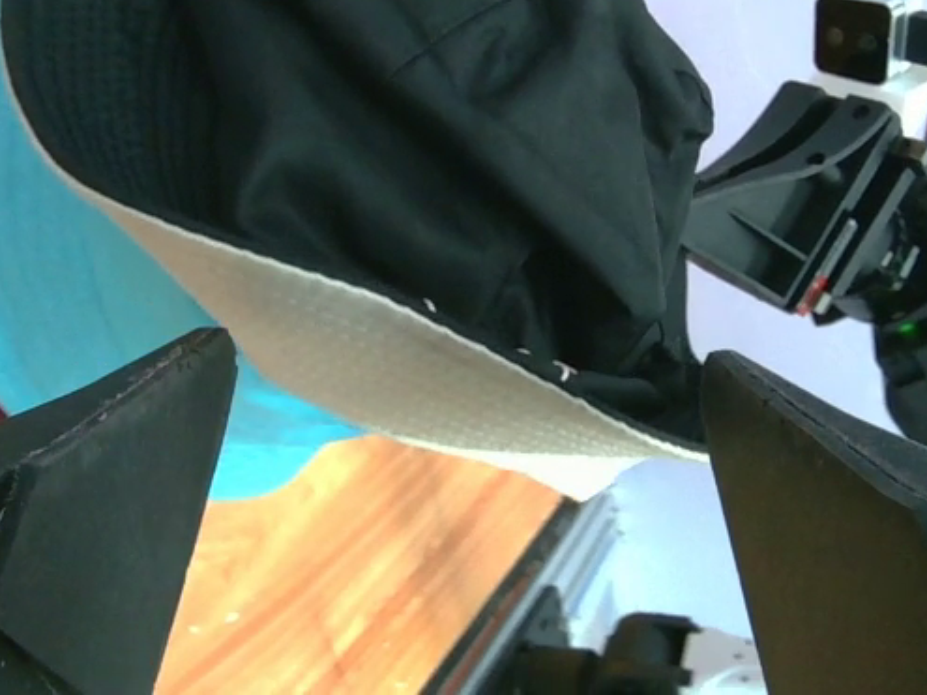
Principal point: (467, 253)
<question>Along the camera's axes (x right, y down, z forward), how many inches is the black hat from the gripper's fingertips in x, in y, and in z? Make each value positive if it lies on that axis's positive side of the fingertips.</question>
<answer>[-1.0, -2.2, 1.3]</answer>
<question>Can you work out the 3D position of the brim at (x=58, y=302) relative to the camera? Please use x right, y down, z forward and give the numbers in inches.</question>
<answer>[-4.7, 0.6, 9.3]</answer>
